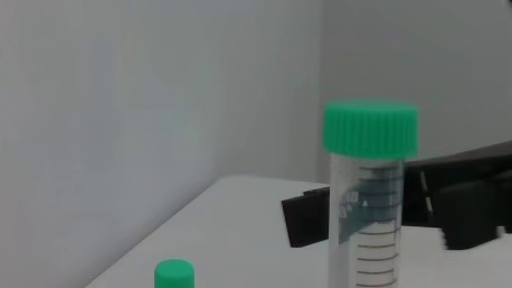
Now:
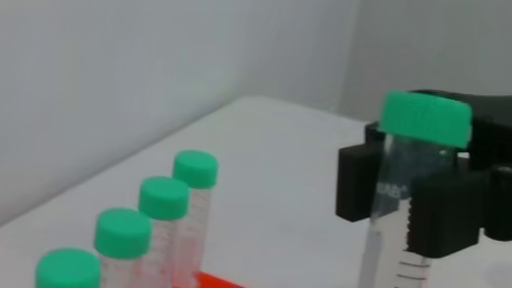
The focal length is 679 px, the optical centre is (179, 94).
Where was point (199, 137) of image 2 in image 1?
[181, 229]
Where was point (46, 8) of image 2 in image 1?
[21, 139]
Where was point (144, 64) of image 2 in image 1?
[119, 170]
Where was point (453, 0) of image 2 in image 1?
[400, 58]
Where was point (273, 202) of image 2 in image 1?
[257, 285]
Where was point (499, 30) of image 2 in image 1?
[447, 80]
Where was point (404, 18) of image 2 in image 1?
[358, 80]
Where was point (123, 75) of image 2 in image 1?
[100, 185]
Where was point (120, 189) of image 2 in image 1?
out of view
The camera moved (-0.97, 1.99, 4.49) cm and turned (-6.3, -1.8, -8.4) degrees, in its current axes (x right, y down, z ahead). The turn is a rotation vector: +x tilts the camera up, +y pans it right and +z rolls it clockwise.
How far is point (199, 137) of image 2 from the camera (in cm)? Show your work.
In image 1: (181, 229)
Lens distortion: small
Corrected for the turn = (181, 229) rotated by (6.3, 1.8, 8.4) degrees = (188, 153)
Disparity in y = 153 − 137 = 16 px
Pixels from centre = 153 − 94 = 59 px
Depth = (focal length × move down − pixels from centre × move ahead) ÷ disparity = (679 × 1.99 − 59 × 4.49) ÷ 16 = (1351.21 − 264.91) ÷ 16 = 1086.3 ÷ 16 = 67.9 cm
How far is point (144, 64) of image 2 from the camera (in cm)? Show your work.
In image 1: (119, 170)
Lens distortion: small
Corrected for the turn = (119, 170) rotated by (6.3, 1.8, 8.4) degrees = (136, 87)
Disparity in y = 87 − 64 = 23 px
Pixels from centre = 87 − 94 = -7 px
Depth = (focal length × move down − pixels from centre × move ahead) ÷ disparity = (679 × 1.99 − (-7) × 4.49) ÷ 23 = (1351.21 − (-31.43)) ÷ 23 = 1382.64 ÷ 23 = 60.1 cm
